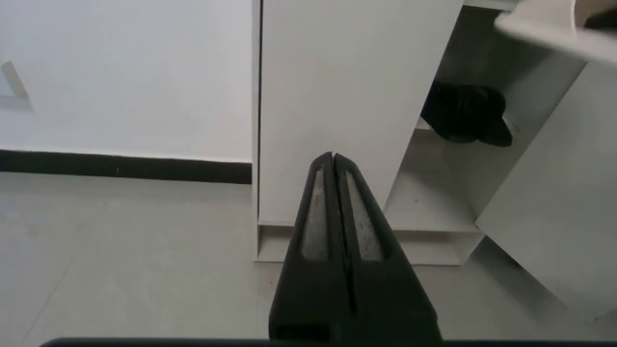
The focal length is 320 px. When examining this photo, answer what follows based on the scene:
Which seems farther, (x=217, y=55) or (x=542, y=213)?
(x=217, y=55)

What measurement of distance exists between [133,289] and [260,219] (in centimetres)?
35.6

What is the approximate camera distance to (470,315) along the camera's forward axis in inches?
31.14

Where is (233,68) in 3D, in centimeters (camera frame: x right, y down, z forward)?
(-18.2, -27.1, 78.7)

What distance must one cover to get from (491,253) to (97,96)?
3.919 feet

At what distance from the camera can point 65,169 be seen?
944mm

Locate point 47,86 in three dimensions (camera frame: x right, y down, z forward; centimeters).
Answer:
(-65.8, -23.1, 79.4)

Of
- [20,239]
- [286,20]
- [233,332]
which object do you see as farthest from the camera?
[20,239]

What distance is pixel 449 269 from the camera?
34.85 inches

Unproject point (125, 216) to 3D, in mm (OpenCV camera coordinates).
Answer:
(-510, 111, 883)

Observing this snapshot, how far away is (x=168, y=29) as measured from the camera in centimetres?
72.3

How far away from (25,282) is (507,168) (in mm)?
1135

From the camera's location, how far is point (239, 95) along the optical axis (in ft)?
2.732

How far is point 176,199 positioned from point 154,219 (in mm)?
90

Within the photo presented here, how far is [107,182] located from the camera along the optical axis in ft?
3.157

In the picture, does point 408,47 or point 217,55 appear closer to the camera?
point 408,47

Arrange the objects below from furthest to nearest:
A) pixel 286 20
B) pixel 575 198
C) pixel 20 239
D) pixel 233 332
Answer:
pixel 20 239, pixel 233 332, pixel 575 198, pixel 286 20

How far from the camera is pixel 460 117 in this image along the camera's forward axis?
67.1cm

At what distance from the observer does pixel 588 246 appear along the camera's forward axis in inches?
22.56

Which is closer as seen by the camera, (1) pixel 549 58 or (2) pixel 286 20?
(2) pixel 286 20

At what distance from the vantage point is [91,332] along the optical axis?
2.099 ft

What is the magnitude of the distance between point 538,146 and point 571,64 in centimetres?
15.3

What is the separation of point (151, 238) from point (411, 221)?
68.1cm
